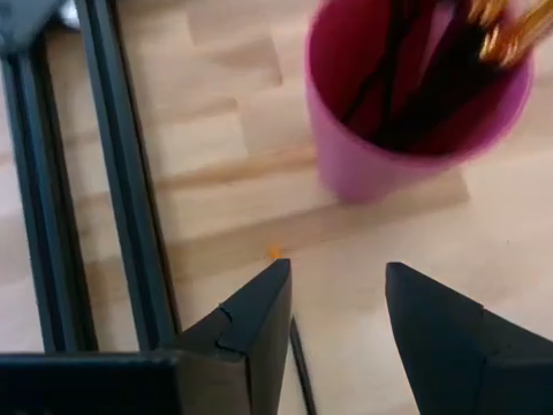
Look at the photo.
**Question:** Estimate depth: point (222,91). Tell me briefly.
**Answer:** Point (222,91) sits 10.2in from the camera.

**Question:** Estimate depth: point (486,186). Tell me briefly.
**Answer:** Point (486,186) sits 9.4in from the camera.

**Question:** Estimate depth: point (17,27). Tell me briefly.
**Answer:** Point (17,27) sits 9.9in from the camera.

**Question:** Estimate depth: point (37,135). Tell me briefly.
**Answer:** Point (37,135) sits 9.6in from the camera.

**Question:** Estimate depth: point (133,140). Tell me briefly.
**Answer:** Point (133,140) sits 9.5in from the camera.

